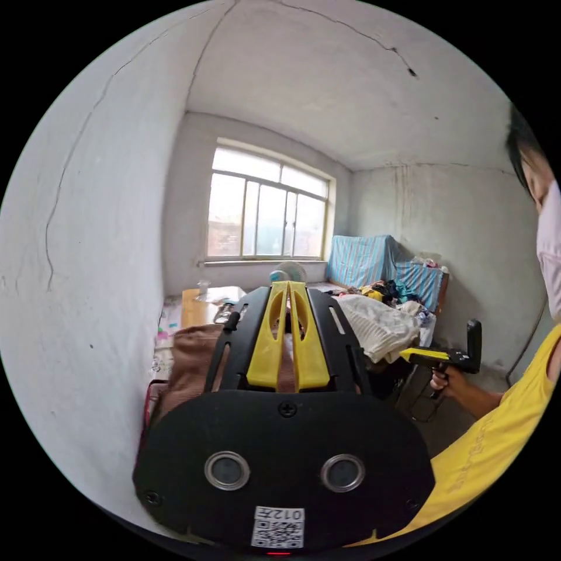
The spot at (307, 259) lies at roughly 3.02 metres from the camera.
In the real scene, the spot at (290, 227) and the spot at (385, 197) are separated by 1.87 metres, point to point.
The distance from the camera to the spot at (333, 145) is 2.13 metres.
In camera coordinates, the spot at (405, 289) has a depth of 1.94 metres.
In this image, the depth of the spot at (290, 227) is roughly 2.69 metres.
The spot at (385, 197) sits 2.42 metres from the camera.
